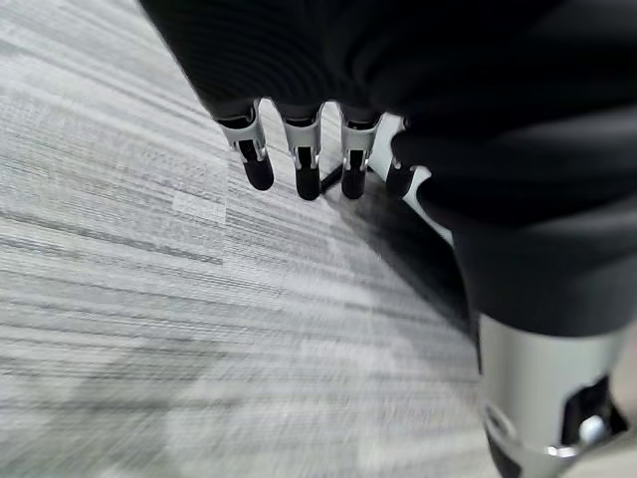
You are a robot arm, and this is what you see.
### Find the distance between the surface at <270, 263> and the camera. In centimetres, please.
47.7

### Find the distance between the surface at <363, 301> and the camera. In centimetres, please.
56.6

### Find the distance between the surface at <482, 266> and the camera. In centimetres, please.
6.9

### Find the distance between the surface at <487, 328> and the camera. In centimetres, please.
7.9

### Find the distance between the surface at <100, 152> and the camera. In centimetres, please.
40.0

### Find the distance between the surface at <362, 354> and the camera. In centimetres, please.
49.2

